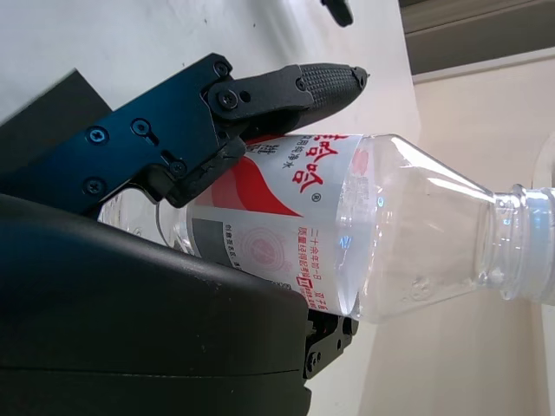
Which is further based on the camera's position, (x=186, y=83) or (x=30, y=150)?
(x=30, y=150)

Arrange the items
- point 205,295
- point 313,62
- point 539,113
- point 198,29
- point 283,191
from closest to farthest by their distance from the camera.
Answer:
point 205,295
point 283,191
point 198,29
point 313,62
point 539,113

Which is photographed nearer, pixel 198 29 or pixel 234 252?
pixel 234 252

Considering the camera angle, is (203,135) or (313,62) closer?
(203,135)

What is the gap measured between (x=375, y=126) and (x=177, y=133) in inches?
22.41

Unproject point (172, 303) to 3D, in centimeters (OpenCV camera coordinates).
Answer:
(-2.0, 1.7, 6.0)

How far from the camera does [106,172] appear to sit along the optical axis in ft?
0.228

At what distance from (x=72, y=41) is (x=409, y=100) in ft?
2.598

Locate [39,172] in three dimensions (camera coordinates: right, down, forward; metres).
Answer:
(-0.046, -0.007, 0.064)

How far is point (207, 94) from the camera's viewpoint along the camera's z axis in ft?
0.270

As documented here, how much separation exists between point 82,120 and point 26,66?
31 mm

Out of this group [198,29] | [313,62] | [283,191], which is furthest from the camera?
[313,62]

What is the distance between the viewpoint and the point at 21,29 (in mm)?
157

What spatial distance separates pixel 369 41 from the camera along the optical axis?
22.06 inches

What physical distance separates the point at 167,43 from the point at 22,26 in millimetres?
84

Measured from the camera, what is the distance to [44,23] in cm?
16.4

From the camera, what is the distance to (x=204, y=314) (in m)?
0.064

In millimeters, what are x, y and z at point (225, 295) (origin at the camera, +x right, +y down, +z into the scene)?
(-12, 17, 68)

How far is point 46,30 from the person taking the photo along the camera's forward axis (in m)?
0.165

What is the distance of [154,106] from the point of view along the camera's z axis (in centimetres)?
7.6

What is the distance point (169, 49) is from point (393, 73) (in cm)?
57.9

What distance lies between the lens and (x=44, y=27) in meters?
0.164

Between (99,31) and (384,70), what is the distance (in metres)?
0.559
